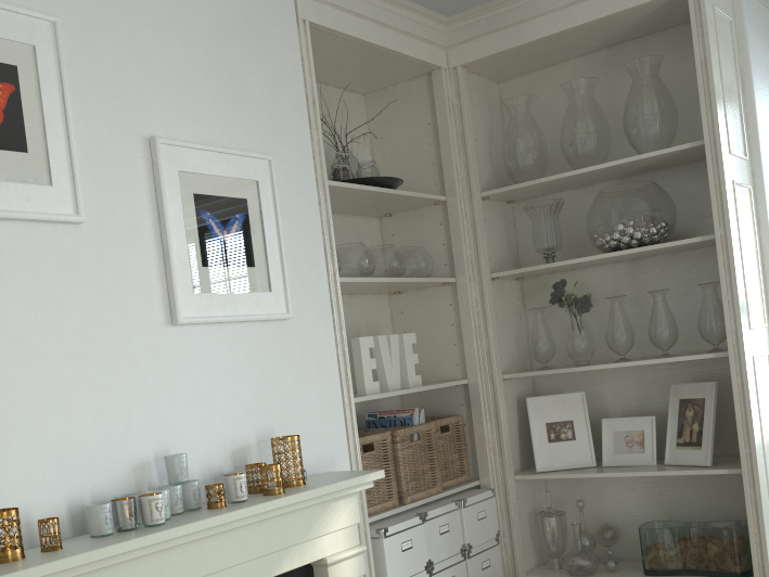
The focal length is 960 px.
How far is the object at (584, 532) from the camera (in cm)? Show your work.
Endpoints: (577, 500), (593, 552)
True span: about 22.4 cm
Apparent span = sqrt((593 - 577)^2 + (552 - 500)^2) = 54 px
Depth = focal length * true span / apparent span = 960 * 22.4 / 54 = 398.2 cm
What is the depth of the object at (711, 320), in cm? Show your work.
Endpoints: (705, 283), (714, 351)
True span: about 25.0 cm
Apparent span = sqrt((714 - 705)^2 + (351 - 283)^2) = 69 px
Depth = focal length * true span / apparent span = 960 * 25.0 / 69 = 347.8 cm
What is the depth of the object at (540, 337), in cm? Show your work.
Endpoints: (538, 307), (544, 367)
True span: about 24.5 cm
Apparent span = sqrt((544 - 538)^2 + (367 - 307)^2) = 60 px
Depth = focal length * true span / apparent span = 960 * 24.5 / 60 = 392.0 cm
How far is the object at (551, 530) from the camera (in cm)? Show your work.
Endpoints: (546, 491), (560, 569)
True span: about 32.2 cm
Apparent span = sqrt((560 - 546)^2 + (569 - 491)^2) = 79 px
Depth = focal length * true span / apparent span = 960 * 32.2 / 79 = 391.3 cm
